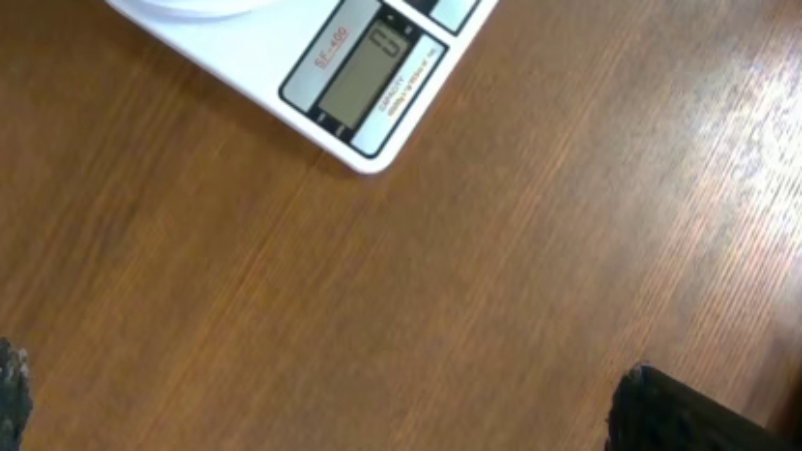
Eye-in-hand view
1. Is the scale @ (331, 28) still farther away than 600 mm along the line the tool tip is pointing?
Options: Yes | No
No
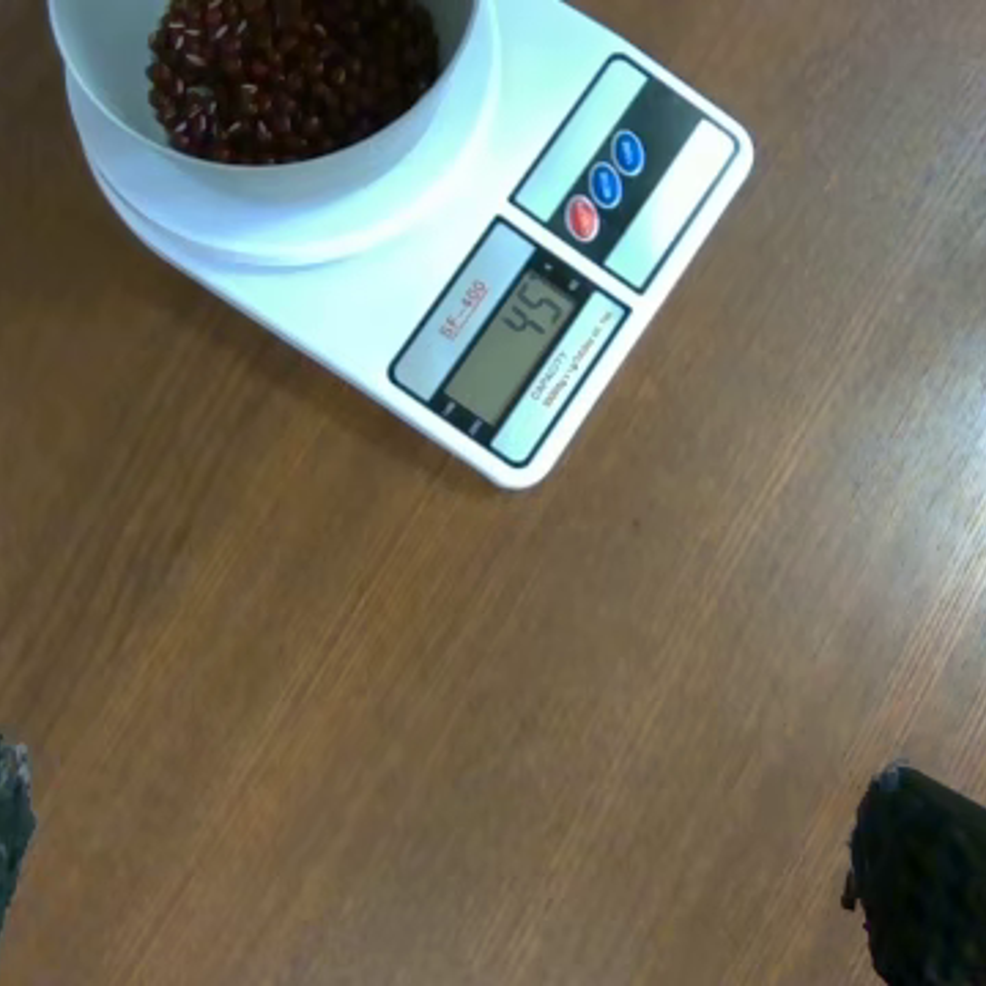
2. Is the scale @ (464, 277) still farther away than 300 mm along the line the tool tip is pointing?
Options: Yes | No
No
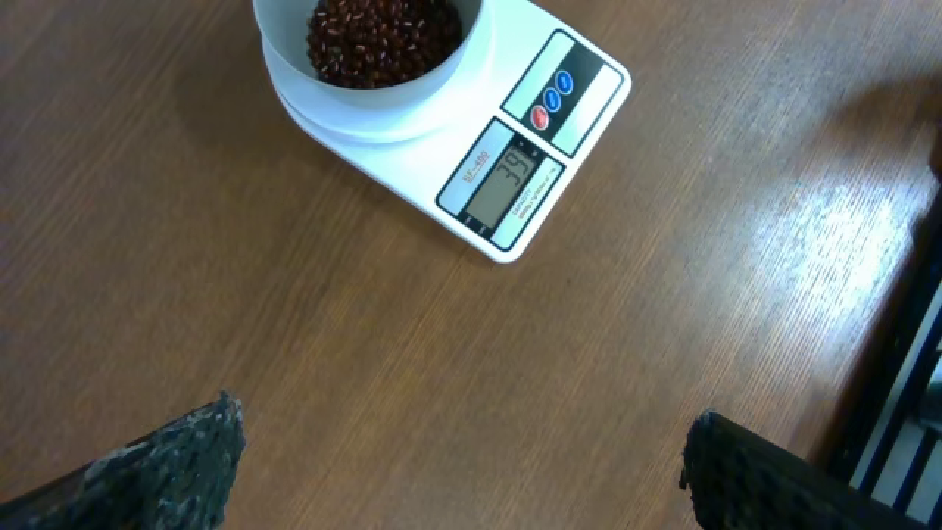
3. Is the white bowl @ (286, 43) still farther away than 400 mm along the line the tool tip is pointing?
Options: Yes | No
No
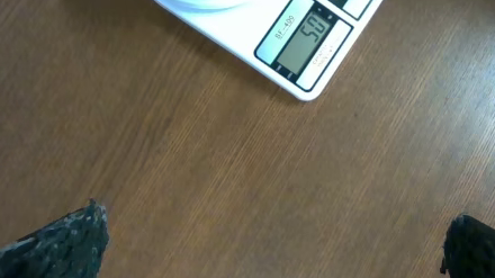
4. Is the scale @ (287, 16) still farther away than 400 mm along the line the tool tip is pointing?
Options: Yes | No
No
